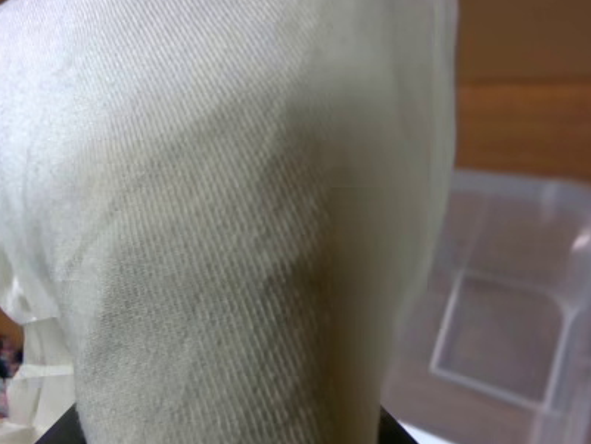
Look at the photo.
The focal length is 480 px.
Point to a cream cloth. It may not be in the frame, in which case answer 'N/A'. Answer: column 208, row 217
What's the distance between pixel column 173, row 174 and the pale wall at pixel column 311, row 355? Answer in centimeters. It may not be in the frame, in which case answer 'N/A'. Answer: N/A
